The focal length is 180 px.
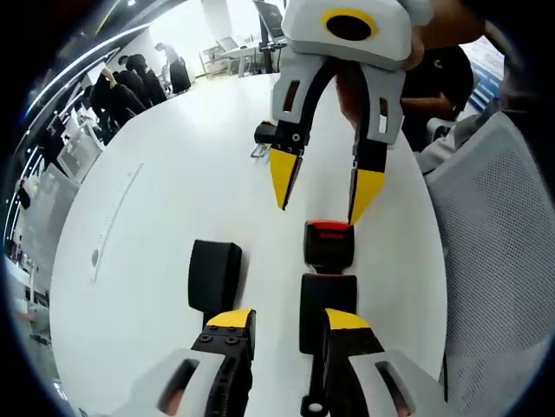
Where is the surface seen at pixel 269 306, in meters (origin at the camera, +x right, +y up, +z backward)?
(-0.017, -0.085, -0.173)

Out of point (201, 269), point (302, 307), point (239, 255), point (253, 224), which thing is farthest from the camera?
point (253, 224)

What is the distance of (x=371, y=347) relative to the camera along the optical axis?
59 mm

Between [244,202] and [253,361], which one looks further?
[244,202]

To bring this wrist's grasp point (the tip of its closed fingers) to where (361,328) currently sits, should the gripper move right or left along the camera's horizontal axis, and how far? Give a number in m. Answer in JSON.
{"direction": "right", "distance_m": 0.034}

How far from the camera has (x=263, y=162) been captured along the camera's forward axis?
26.5cm

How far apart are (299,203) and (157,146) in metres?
0.400

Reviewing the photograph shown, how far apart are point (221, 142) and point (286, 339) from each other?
32.9 cm

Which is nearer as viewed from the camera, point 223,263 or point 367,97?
point 367,97

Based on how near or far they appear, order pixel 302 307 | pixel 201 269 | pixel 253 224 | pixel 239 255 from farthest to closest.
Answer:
pixel 253 224 → pixel 239 255 → pixel 201 269 → pixel 302 307

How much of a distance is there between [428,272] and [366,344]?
0.170 metres

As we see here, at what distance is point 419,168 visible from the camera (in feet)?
0.774

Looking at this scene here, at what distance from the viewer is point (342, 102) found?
13.7 centimetres

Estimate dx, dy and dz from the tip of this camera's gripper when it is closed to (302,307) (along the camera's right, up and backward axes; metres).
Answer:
(0.010, -0.015, -0.029)

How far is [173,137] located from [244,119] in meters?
0.186

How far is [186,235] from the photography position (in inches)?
8.69

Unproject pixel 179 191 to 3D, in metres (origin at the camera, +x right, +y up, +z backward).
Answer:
(-0.175, 0.050, -0.260)

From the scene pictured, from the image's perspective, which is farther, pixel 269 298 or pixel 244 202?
pixel 244 202

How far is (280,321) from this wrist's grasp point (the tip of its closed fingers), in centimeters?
6.4

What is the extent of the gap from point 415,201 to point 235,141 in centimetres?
31.1

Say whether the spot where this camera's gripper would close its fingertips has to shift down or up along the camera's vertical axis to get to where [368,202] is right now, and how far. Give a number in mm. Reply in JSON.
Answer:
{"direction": "up", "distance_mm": 73}

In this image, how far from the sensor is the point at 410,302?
0.506ft

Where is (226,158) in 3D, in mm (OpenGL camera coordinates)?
(-99, 105, -281)

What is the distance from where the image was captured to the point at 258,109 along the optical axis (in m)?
0.352

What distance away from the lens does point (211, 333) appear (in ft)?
0.243

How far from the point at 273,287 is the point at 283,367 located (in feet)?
0.287

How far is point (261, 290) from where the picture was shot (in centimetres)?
18.1
